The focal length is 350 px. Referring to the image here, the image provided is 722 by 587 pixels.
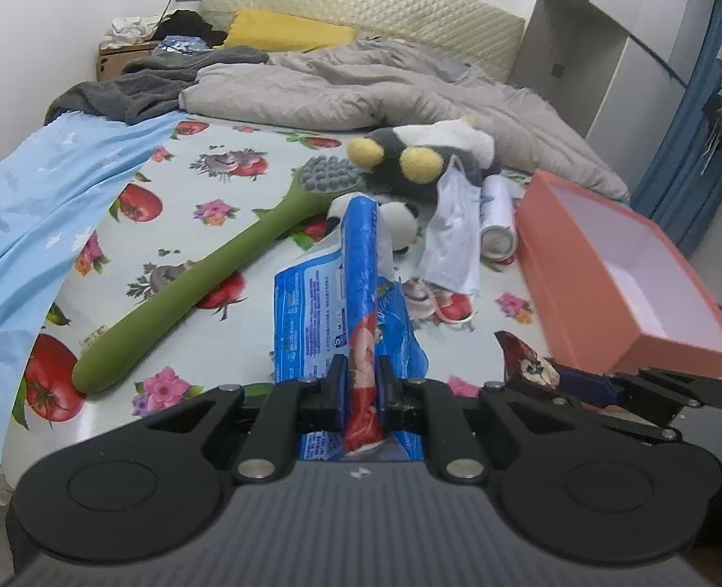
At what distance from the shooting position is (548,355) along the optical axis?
1.189ft

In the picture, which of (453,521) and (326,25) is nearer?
(453,521)

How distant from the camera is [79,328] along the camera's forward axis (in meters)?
0.233

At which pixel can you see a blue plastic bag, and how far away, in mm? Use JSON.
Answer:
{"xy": [359, 288], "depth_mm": 143}

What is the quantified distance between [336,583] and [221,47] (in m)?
1.820

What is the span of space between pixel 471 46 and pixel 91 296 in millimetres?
2128

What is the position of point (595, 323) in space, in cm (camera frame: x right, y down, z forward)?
(23.5, 3.2, 29.9)

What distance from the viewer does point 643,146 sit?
1649 millimetres

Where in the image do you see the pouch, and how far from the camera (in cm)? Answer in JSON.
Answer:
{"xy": [529, 363], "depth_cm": 19.6}

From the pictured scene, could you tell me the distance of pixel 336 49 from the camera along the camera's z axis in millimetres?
973

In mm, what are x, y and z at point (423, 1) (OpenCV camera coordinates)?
(339, -1567, 1402)

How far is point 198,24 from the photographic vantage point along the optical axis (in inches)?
49.75

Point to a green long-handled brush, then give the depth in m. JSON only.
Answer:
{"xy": [198, 288], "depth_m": 0.302}

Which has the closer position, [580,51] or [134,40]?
[134,40]

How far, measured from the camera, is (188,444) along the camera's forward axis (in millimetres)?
64

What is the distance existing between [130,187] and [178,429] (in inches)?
16.52

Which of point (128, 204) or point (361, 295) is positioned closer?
point (361, 295)

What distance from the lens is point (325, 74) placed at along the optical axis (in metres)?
0.782

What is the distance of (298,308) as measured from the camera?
0.175 metres

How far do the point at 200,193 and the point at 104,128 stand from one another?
38.2cm
